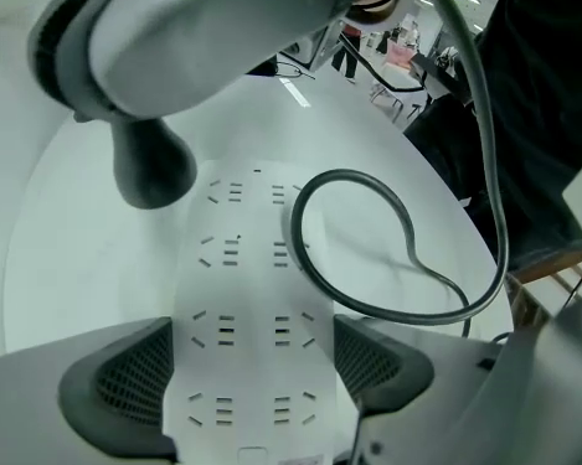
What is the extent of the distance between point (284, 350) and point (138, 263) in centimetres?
11.5

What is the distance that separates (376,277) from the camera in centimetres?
15.2

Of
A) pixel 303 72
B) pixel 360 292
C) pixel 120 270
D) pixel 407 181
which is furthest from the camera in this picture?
pixel 303 72

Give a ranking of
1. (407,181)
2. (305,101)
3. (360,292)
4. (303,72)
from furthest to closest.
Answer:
1. (303,72)
2. (305,101)
3. (407,181)
4. (360,292)

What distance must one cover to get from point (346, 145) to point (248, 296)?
20.7cm

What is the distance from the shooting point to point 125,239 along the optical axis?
109mm

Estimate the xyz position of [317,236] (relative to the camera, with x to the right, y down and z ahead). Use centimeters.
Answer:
(1.7, 0.2, 12.2)

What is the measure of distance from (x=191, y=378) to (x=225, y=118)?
9.58 inches

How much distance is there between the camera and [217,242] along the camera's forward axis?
10.3cm

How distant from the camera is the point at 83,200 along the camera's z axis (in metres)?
0.107

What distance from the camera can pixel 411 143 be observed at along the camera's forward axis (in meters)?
0.269

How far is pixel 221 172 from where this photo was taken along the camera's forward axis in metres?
0.123

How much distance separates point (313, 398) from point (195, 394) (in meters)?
0.061

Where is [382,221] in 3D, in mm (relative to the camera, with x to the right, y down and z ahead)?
(90, -11, 179)

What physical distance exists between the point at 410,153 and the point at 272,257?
10.77 inches

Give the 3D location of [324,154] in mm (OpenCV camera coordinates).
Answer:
(39, -86, 199)

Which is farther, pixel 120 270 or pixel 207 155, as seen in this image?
pixel 207 155

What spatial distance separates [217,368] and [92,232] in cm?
14.5

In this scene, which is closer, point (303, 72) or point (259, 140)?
point (259, 140)

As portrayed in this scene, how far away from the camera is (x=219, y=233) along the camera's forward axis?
0.346ft

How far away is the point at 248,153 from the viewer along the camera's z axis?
173 mm

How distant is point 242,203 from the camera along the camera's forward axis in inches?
4.61
